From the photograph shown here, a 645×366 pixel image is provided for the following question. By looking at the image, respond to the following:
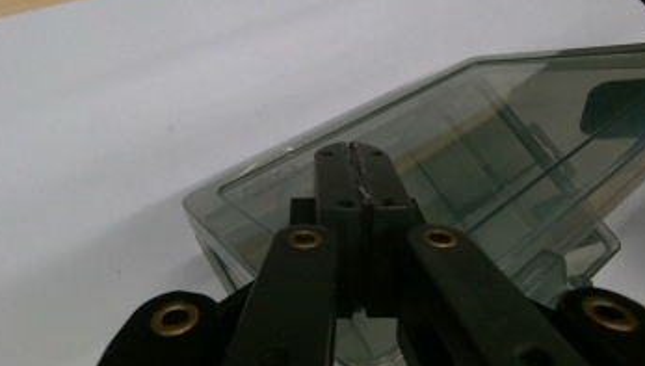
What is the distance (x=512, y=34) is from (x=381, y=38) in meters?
0.125

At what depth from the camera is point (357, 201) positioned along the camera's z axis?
8.8cm

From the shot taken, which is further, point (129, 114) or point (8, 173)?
point (129, 114)

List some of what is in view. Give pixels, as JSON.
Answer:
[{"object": "tilted lid", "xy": [502, 130]}]

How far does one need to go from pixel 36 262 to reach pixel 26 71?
11.3 centimetres

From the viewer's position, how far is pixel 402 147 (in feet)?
0.805

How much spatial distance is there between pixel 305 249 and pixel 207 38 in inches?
9.22

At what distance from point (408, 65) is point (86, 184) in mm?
226

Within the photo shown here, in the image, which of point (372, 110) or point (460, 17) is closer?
point (372, 110)

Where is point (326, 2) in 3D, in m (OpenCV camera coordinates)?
(0.003, -0.137, 0.304)

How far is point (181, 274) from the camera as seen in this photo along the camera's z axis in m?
0.207

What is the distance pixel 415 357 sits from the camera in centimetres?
7.6

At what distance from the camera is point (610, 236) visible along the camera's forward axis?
9.02 inches

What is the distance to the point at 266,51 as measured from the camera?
274 millimetres

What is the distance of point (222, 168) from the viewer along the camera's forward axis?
0.768 feet

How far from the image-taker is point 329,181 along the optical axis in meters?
0.097

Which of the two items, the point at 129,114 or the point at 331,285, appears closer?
the point at 331,285

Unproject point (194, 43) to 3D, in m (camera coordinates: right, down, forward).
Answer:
(-0.084, -0.091, 0.263)
